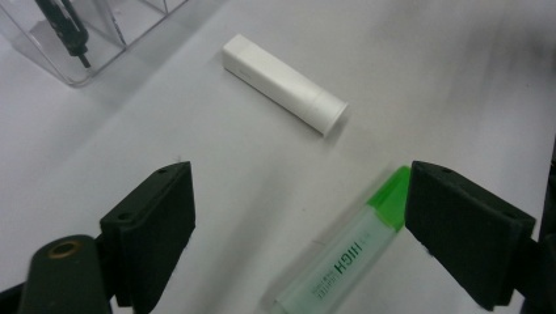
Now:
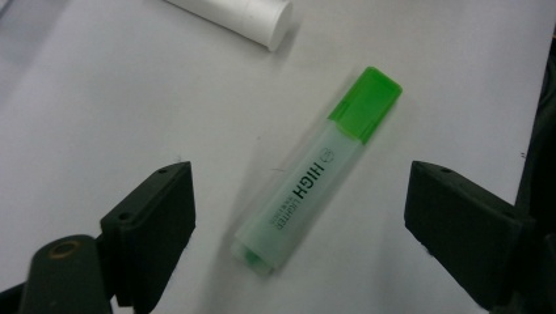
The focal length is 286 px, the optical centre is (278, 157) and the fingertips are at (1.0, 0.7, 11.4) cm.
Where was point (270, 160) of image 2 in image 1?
[311, 231]
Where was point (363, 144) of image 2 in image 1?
[396, 232]
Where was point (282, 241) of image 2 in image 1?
[320, 312]
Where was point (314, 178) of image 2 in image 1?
[353, 256]
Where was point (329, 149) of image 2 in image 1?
[368, 232]
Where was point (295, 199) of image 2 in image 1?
[335, 273]
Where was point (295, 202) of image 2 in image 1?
[335, 276]
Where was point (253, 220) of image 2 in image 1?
[295, 287]
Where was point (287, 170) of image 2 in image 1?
[328, 245]
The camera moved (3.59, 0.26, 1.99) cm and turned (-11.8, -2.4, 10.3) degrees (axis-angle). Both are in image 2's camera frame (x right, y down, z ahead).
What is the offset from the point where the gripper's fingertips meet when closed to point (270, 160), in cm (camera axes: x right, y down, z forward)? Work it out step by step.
Match in image 1: (311, 231)
Lens distortion: small
Without the rotation = (311, 231) rotated by (11.8, 2.4, -10.3) degrees = (329, 163)
Parallax in x = 329 - 270 = 59 px
Pixels from centre = 329 - 278 = 51 px
Depth = (focal length · move right - pixels from centre · move ahead) / parallax = (286 · 3.59 - 51 · 1.99) / 59 = (1026.74 - 101.49) / 59 = 925.25 / 59 = 15.7 cm
Right of the camera = (x - centre x) · depth / focal length = (270 - 278) · 15.7 / 286 = -0.4 cm
Down from the camera = (y - centre y) · depth / focal length = (160 - 157) · 15.7 / 286 = 0.2 cm
Offset = (right, down, depth) - fingertips = (-0.4, 0.2, 15.7) - (1.0, 0.7, 11.4) = (-1.4, -0.5, 4.3) cm
Is that point where the fingertips would close? no
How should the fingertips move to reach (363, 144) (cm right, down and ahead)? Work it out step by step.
Match in image 1: (396, 232)
Lens distortion: small
Without the rotation = (396, 232) rotated by (11.8, 2.4, -10.3) degrees = (413, 150)
Parallax in x = 413 - 363 = 50 px
Pixels from centre = 413 - 278 = 135 px
Depth = (focal length · move right - pixels from centre · move ahead) / parallax = (286 · 3.59 - 135 · 1.99) / 50 = (1026.74 - 268.65) / 50 = 758.09 / 50 = 15.2 cm
Right of the camera = (x - centre x) · depth / focal length = (363 - 278) · 15.2 / 286 = 4.5 cm
Down from the camera = (y - centre y) · depth / focal length = (144 - 157) · 15.2 / 286 = -0.7 cm
Offset = (right, down, depth) - fingertips = (4.5, -0.7, 15.2) - (1.0, 0.7, 11.4) = (3.5, -1.4, 3.8) cm
Is that point where the fingertips would close? no
